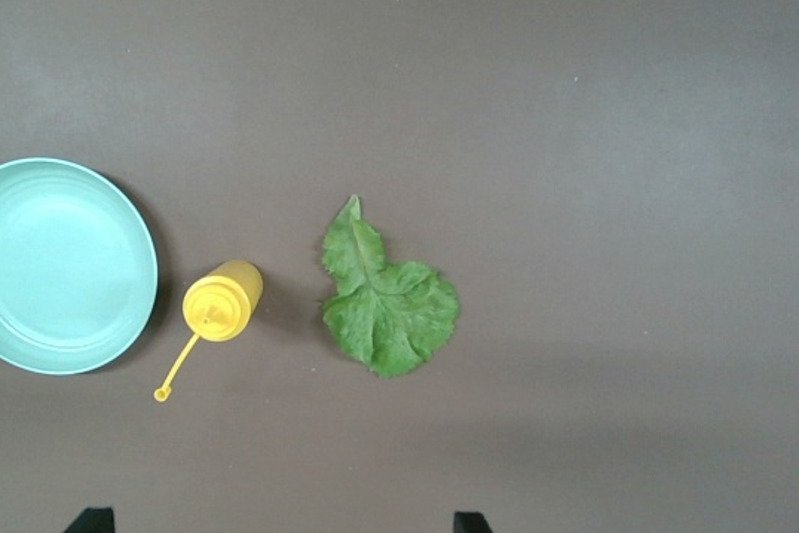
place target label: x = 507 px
<question>Wrist camera view: which way, up or down, to aim the gripper at the bottle at (222, 303)?</question>
<answer>up</answer>
<question>Check whether the bottle at (222, 303) lies right of the TCP.</question>
<answer>no</answer>
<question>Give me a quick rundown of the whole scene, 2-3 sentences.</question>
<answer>A plain grey-brown surface with a turquoise plate cut off by the left edge, a yellow squeeze bottle beside it and a green leaf near the middle. The right side of the surface is empty. Two dark gripper tips show at the bottom edge.</answer>
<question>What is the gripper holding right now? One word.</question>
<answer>Nothing</answer>
<question>Please estimate how far the bottle at (222, 303) lies ahead of the gripper tips along its pointing axis. (in cm) A rough figure will do. Number only.</question>
<answer>24</answer>
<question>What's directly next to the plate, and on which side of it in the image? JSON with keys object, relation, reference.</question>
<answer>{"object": "yellow squeeze bottle", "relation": "right of", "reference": "plate"}</answer>
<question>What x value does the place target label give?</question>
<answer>The place target label gives x = 507 px.</answer>
<question>How far is the leaf at (386, 296) from the end of the gripper fingers? (in cm) A rough figure will do. Number only.</question>
<answer>39</answer>
